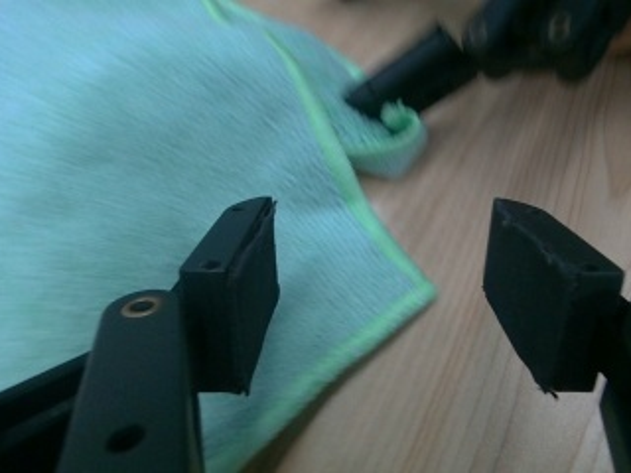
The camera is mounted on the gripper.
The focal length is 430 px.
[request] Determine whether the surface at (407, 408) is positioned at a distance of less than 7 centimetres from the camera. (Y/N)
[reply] N
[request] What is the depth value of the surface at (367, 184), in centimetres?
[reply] Around 15.1 centimetres
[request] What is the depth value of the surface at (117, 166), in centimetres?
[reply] Around 14.6 centimetres
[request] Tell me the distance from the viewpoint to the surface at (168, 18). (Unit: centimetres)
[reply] Around 16.8 centimetres
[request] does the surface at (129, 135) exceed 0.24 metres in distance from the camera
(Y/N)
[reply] N
